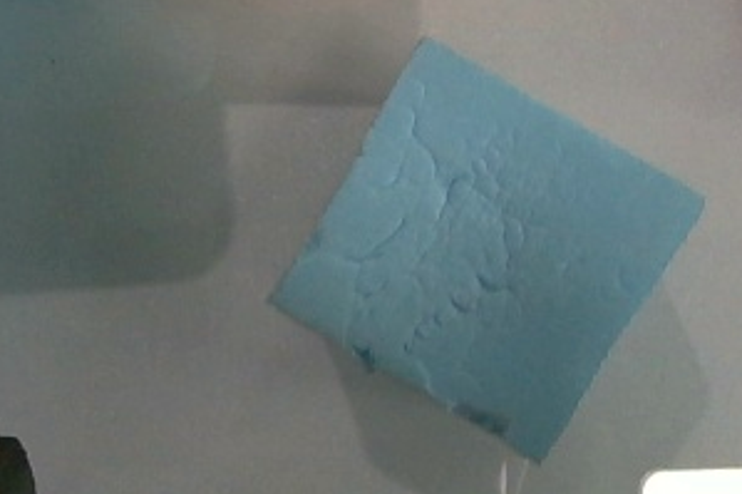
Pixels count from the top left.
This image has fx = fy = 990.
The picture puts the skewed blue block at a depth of seven inches.
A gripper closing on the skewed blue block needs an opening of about two inches.
